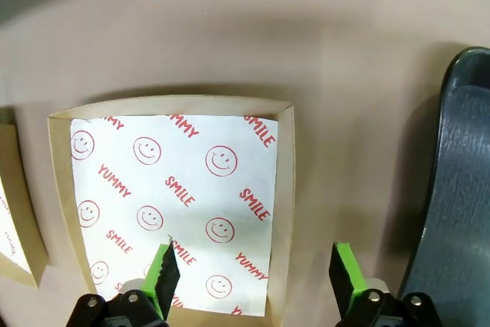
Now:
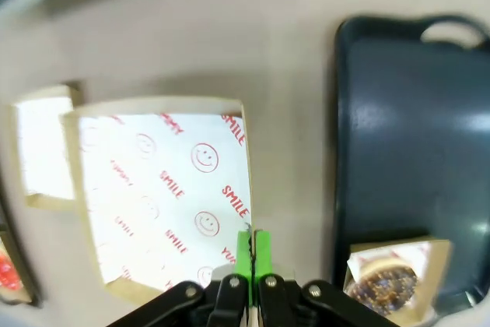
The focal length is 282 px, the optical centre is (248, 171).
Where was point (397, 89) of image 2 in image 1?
out of view
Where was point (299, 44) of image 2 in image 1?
[371, 80]
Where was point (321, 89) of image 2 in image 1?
[396, 164]
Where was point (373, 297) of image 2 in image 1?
out of view
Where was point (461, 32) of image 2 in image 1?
out of view
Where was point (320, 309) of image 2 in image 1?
on the gripper
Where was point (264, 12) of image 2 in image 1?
[312, 9]
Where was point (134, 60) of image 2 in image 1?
[78, 82]
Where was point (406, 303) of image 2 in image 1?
out of view
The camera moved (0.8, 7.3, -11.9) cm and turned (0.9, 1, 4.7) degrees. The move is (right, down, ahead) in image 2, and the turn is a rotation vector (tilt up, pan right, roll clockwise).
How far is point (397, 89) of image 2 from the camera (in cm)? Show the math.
Same point in image 1: out of view, so can't triangulate
Depth by eye ≈ 25.3 cm
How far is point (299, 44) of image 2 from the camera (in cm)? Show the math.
Same point in image 1: (371, 80)
Lens distortion: too large to triangulate
Depth by eye ≈ 25.1 cm
